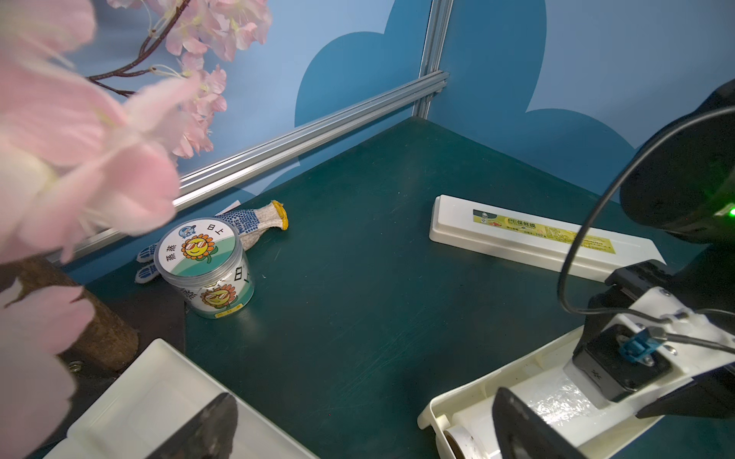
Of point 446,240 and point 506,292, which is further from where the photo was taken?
point 446,240

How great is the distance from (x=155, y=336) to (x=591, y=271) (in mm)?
579

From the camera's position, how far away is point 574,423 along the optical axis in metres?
0.205

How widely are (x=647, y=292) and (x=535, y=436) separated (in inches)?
7.77

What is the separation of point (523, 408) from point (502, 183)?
0.530 metres

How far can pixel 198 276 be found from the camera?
0.828 feet

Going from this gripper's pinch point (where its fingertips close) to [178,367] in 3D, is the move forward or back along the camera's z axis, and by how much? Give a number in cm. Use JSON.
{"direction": "forward", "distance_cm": 10.8}

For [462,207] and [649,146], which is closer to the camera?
[649,146]

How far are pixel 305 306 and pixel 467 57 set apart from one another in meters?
0.605

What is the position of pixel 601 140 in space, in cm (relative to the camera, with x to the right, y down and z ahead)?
(44.8, -18.8, 48.2)

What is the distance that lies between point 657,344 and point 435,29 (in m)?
0.656

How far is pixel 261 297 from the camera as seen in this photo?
0.332 m

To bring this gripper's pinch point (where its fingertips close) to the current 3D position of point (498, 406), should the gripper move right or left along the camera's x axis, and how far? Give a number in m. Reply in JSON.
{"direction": "right", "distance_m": 0.045}

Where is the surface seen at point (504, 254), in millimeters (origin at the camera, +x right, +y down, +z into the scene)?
(216, 12, 394)

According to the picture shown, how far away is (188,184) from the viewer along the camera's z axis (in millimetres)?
345

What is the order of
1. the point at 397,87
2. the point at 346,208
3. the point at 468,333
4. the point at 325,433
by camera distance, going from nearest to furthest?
the point at 325,433
the point at 468,333
the point at 346,208
the point at 397,87

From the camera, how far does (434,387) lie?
0.280 m

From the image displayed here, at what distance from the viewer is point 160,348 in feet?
0.682

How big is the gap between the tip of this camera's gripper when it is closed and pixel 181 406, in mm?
180

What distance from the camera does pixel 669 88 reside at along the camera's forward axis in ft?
1.335

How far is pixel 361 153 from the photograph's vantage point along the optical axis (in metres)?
0.556

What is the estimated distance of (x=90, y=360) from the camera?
0.239 m

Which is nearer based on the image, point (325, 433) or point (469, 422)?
point (469, 422)

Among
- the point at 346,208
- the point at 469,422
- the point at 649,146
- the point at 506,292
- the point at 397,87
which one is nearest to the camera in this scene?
the point at 649,146

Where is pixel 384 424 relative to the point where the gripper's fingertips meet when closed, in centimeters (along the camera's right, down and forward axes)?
(2.1, 11.6, 16.1)

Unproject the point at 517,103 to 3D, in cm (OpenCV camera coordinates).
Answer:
(32.7, -28.3, 54.4)

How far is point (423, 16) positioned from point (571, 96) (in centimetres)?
33.6
